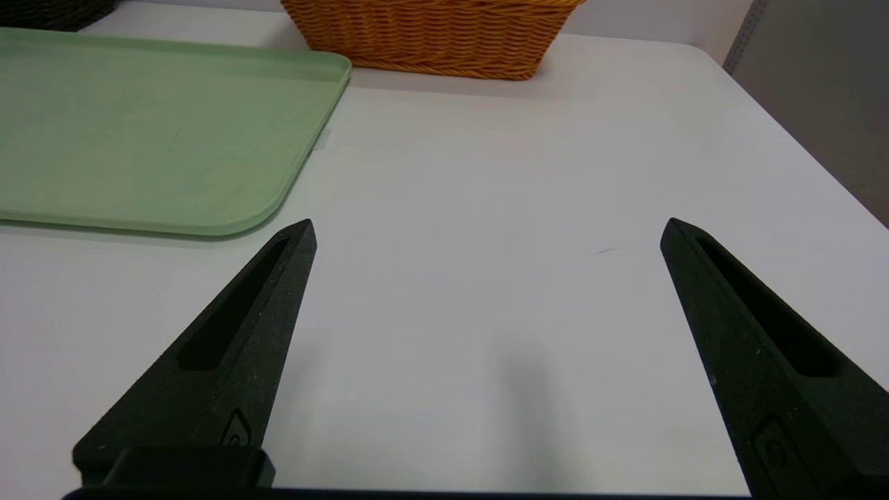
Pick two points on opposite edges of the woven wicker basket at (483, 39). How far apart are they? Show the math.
Actual size ≈ 23.3 cm
Edges: (306, 39), (552, 39)
Size in pixels = 552 − 306 = 246 px
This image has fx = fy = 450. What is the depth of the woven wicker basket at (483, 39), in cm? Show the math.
Depth = focal length × actual size ÷ size in pixels = 450 × 23.3 ÷ 246 = 42.6 cm
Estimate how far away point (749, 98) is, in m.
0.448
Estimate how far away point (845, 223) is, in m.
0.301
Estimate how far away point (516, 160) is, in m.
0.335
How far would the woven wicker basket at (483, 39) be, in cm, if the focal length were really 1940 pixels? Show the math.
Depth = focal length × actual size ÷ size in pixels = 1940 × 23.3 ÷ 246 = 183.7 cm
